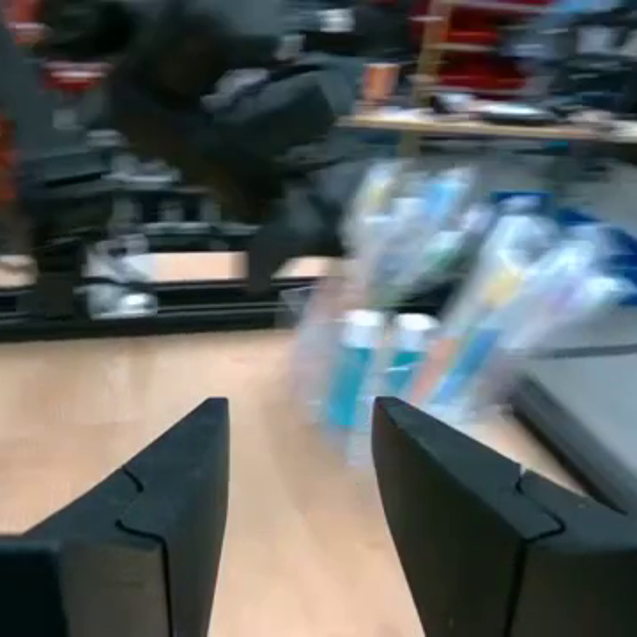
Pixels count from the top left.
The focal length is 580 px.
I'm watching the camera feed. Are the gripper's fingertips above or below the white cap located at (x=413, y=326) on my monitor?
In the image, the gripper's fingertips are below the white cap located at (x=413, y=326).

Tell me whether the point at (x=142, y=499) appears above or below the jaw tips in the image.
The point at (x=142, y=499) appears below the jaw tips in the image.

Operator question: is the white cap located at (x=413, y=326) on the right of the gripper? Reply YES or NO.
YES

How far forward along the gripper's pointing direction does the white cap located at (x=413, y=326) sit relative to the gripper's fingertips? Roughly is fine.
Close to 0.28 m.

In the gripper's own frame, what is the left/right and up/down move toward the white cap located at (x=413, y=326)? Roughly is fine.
Shift 0.10 m to the right and 0.09 m down.

